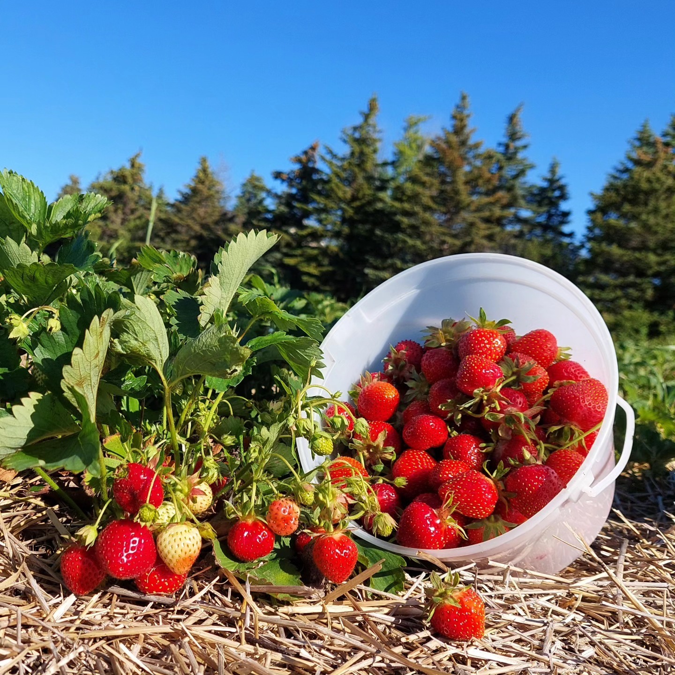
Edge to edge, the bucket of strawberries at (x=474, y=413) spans twenty centimetres.
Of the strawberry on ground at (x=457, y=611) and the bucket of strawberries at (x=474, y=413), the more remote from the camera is the bucket of strawberries.
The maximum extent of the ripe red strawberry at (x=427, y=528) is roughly four centimetres.
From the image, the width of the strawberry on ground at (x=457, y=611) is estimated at three centimetres.
